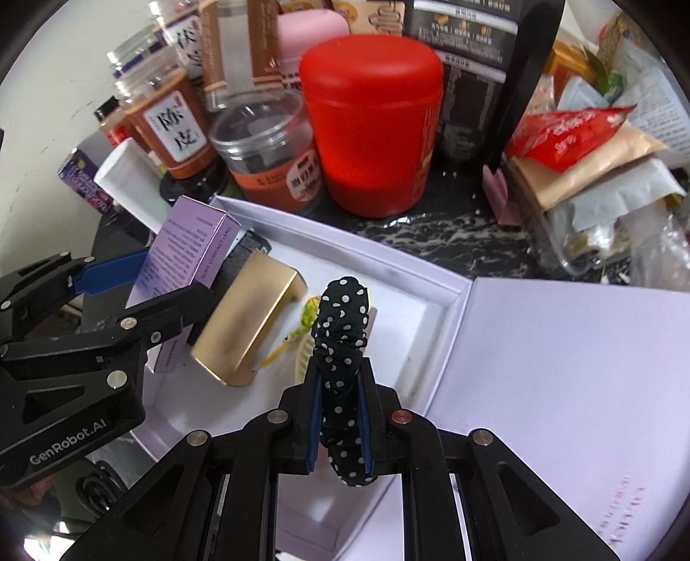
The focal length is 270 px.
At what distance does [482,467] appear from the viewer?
0.050 m

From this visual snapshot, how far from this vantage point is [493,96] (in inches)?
5.63

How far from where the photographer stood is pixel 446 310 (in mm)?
203

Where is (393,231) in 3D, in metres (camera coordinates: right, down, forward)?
(0.049, -0.058, 0.238)

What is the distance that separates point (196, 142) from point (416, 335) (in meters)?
0.239

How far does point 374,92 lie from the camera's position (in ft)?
0.390

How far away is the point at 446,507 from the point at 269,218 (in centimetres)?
21.1

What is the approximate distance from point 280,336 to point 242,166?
0.141 m

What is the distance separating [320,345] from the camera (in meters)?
0.108

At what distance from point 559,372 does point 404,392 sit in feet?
0.392

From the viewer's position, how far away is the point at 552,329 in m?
0.101

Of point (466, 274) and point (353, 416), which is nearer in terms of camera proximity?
point (353, 416)

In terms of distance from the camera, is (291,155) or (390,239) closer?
(291,155)

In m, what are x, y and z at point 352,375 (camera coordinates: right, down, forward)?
(0.005, 0.033, 0.105)

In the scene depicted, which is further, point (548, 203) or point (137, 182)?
point (137, 182)

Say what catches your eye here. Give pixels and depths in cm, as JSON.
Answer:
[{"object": "yellow hair clip", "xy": [302, 328], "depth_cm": 20.5}, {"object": "gold block", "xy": [246, 328], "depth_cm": 18.0}, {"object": "black polka-dot scrunchie", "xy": [343, 319], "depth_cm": 11.0}]

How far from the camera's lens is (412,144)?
0.522 ft

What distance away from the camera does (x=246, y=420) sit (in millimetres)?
194
